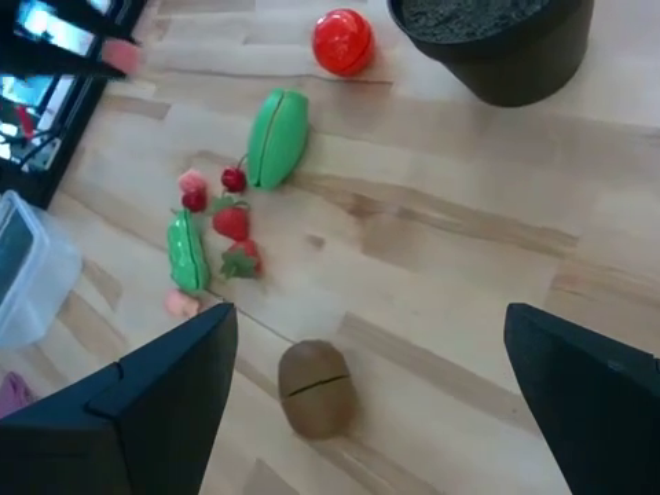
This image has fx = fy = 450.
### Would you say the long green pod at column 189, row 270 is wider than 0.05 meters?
No

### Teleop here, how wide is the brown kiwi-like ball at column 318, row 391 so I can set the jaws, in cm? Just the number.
4.8

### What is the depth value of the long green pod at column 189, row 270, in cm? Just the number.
41.2

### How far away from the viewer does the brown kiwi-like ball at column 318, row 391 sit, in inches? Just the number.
11.2

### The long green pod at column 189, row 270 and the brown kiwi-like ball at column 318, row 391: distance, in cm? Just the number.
19.3

